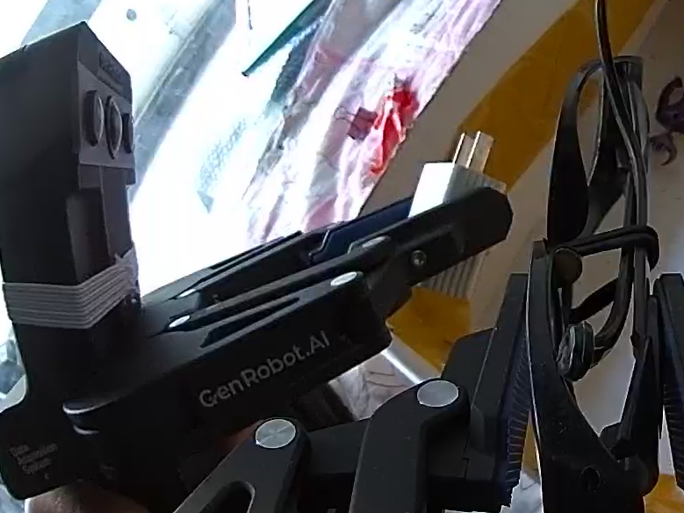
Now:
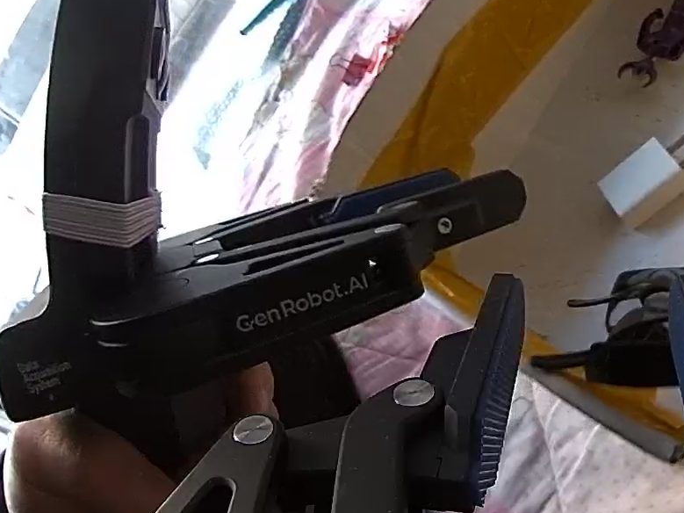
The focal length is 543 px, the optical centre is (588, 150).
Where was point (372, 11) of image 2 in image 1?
[377, 60]
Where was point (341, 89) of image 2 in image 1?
[346, 142]
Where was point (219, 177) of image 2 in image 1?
[221, 226]
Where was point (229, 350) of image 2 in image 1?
on the gripper
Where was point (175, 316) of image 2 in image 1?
on the gripper
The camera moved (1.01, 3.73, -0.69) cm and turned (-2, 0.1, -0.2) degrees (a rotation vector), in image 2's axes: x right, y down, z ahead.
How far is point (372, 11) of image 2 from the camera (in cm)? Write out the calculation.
In image 1: (377, 60)
Lens distortion: too large to triangulate
Depth by eye ≈ 57.6 cm
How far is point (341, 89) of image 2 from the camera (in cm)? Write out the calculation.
In image 1: (346, 142)
Lens distortion: too large to triangulate
Depth by eye ≈ 52.2 cm
